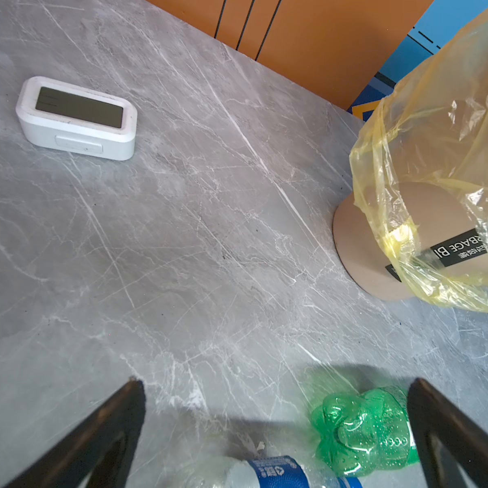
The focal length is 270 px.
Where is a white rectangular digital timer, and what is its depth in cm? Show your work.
Location: (74, 119)
Endpoints: (69, 150), (85, 88)
Apparent size = √((85 − 69)² + (150 − 88)²) = 64 px
Physical size ≈ 5.9 cm
Distance = focal length × physical size / apparent size = 270 × 5.9 / 64 = 24.9 cm
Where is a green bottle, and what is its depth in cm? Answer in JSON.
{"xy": [367, 441], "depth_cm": 22.2}
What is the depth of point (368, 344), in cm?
33.6
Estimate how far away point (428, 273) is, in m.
0.240
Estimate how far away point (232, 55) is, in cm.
44.0
